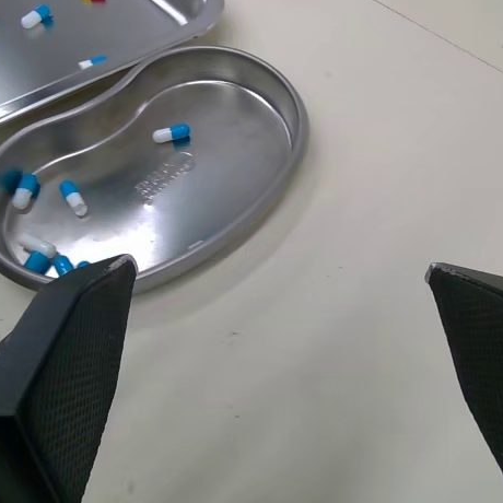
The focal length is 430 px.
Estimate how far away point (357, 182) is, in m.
0.234
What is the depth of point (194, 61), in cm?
25.7
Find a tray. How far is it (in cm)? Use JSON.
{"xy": [168, 202], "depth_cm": 22.4}
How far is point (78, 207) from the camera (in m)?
0.213
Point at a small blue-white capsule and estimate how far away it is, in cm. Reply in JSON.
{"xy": [27, 186], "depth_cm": 21.3}
